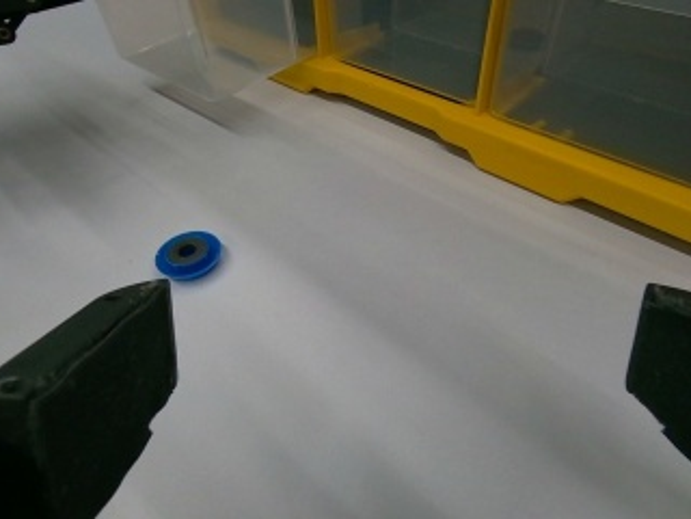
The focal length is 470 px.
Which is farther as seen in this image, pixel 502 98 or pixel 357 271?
pixel 502 98

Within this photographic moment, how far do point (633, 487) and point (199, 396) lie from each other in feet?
0.473

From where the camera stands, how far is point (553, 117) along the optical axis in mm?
227

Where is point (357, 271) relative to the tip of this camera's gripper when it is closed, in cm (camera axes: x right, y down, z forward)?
(-0.5, -0.1, 9.6)

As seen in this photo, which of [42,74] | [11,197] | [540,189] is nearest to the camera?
[540,189]

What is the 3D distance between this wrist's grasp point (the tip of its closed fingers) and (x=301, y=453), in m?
0.074

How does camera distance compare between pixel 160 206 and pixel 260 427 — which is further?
pixel 160 206

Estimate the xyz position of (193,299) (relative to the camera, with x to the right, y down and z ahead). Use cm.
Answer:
(-6.5, 1.7, 20.3)

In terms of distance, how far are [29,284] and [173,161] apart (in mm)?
104

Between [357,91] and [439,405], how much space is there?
209mm

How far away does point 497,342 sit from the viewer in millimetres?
178

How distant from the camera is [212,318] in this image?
0.638 ft

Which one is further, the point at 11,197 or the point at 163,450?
the point at 11,197

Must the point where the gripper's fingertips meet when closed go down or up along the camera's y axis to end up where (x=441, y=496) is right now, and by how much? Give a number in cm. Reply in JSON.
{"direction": "down", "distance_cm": 6.5}

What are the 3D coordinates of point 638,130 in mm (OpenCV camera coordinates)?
(129, -57, 204)

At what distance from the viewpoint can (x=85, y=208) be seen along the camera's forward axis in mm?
252

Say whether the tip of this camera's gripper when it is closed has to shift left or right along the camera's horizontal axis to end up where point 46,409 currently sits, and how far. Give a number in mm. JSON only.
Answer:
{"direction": "left", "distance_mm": 46}

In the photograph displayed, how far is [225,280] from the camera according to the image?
21.0 cm

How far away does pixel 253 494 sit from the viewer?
0.145 m

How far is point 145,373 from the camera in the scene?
7.6 cm

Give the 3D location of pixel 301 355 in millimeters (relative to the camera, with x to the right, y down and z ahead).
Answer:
(-17, 37, 180)

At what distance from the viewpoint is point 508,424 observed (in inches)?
6.11

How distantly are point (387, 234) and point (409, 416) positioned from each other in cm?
9.1

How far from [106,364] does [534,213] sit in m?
0.209

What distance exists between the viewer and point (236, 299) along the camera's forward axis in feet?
0.660

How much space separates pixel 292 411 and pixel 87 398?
10.8 centimetres

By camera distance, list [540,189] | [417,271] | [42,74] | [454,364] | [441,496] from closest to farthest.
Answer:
[441,496], [454,364], [417,271], [540,189], [42,74]
